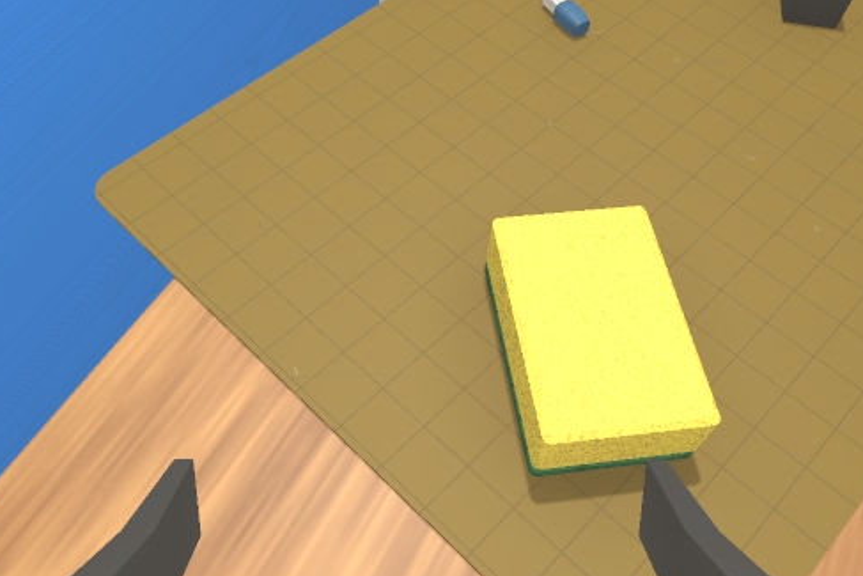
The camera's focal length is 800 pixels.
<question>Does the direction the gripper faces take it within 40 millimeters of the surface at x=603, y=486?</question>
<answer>no</answer>
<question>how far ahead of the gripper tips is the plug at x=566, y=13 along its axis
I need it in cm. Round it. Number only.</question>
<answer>27</answer>
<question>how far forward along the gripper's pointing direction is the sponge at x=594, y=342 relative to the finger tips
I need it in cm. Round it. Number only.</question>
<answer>11</answer>
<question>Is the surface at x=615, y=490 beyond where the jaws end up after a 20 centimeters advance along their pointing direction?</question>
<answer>no</answer>
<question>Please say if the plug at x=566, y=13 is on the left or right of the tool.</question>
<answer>right</answer>
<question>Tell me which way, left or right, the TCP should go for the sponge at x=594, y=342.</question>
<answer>right</answer>
